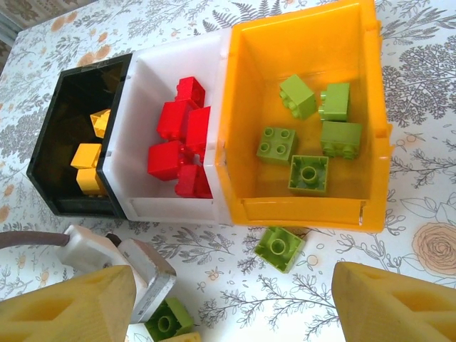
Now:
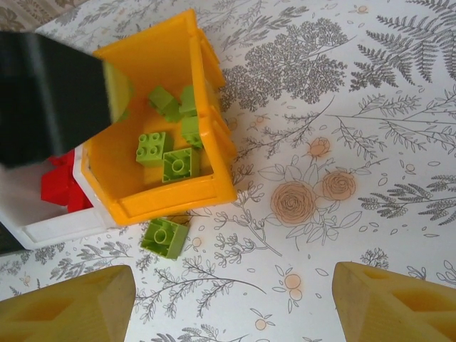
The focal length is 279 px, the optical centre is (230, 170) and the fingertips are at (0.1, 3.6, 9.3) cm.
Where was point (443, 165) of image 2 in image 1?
out of view
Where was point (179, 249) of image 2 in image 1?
[292, 263]
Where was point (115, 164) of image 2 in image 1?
[242, 158]
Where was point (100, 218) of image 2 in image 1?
[215, 212]
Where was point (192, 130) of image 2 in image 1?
[336, 138]
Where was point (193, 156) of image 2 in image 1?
[328, 167]
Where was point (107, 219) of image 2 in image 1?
[223, 215]
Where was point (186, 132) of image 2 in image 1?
[327, 139]
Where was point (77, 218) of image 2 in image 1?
[189, 205]
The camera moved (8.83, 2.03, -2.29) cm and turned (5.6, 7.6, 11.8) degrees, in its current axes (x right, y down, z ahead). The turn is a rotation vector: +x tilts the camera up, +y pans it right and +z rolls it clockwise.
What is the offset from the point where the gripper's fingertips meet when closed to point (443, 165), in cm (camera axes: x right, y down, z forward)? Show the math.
In image 1: out of view, so can't triangulate
Depth ≈ 21.4 cm
Right of the camera ≈ 16.6 cm
Down from the camera ≈ -0.4 cm
From the fingertips = (right, down, depth) - fingertips = (16.6, -0.4, 21.4) - (0.1, 3.6, 9.3) = (16.5, -4.0, 12.1) cm
If I closed now, would that point be between the fingertips? no
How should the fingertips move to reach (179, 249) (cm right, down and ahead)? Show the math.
In image 1: (292, 263)
Lens distortion: small
Corrected for the turn = (292, 263) rotated by (-5.6, -7.6, -11.8) degrees = (276, 280)
Disparity in x = 276 - 179 = 97 px
Pixels from centre = 276 - 230 = 46 px
Depth = (focal length * move right - pixels from centre * move ahead) / disparity = (279 * 8.83 - 46 * (-2.29)) / 97 = (2463.57 - (-105.34)) / 97 = 2568.91 / 97 = 26.5 cm
Right of the camera = (x - centre x) * depth / focal length = (179 - 230) * 26.5 / 279 = -4.8 cm
Down from the camera = (y - centre y) * depth / focal length = (249 - 170) * 26.5 / 279 = 7.5 cm
From the fingertips = (right, down, depth) - fingertips = (-4.8, 7.5, 26.5) - (0.1, 3.6, 9.3) = (-4.9, 3.9, 17.2) cm
If I closed now, would that point be between the fingertips? no
